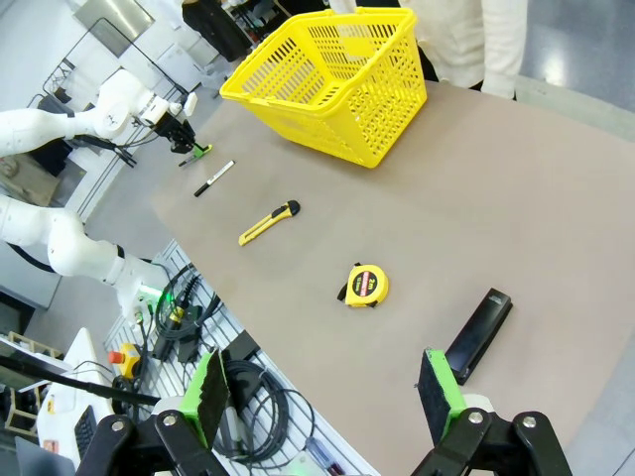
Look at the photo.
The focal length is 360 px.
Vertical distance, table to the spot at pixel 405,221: 0.0 centimeters
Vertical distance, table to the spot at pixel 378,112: 9.4 centimeters
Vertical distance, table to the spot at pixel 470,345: 4.6 centimeters
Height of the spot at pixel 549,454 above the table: 34.8 centimeters
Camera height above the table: 45.6 centimeters
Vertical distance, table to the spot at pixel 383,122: 6.9 centimeters
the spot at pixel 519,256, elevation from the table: 0.0 centimeters
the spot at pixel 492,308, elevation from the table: 3.9 centimeters
